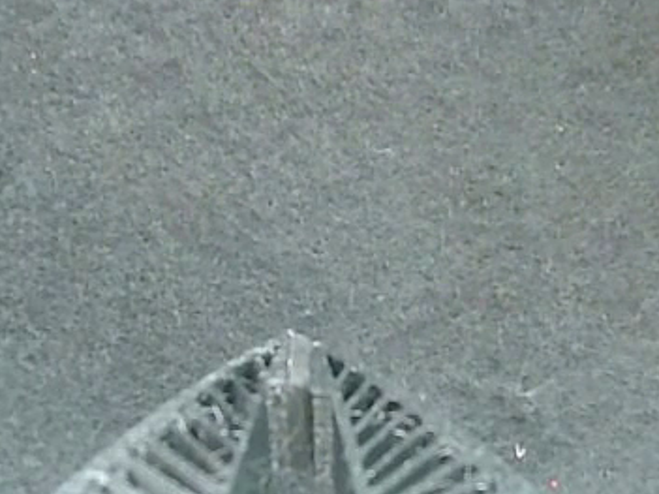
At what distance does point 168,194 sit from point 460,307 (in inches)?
2.18

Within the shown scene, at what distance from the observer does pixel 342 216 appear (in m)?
0.15

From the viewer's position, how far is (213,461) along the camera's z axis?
10.2 cm

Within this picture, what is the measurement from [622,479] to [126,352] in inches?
3.39

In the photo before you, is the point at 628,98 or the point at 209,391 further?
the point at 628,98

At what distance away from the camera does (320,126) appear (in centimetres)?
15.2

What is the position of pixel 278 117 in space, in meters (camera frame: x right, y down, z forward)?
(-0.009, -0.023, 0.153)

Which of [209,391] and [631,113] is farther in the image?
[631,113]

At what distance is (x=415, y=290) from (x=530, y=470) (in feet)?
0.12

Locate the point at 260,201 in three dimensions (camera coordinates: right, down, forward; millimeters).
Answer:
(-12, -8, 151)

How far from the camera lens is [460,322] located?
14.7cm

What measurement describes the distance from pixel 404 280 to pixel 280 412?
40 mm

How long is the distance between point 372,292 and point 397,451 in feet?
0.16

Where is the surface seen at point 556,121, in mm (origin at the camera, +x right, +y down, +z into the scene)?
(40, -22, 151)

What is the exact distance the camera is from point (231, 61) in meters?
0.15

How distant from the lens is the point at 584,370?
0.476 ft

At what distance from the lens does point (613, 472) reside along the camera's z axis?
0.14 meters

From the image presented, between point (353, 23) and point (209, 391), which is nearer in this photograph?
point (209, 391)

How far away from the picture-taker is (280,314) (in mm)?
148

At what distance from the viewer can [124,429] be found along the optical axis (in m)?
0.15
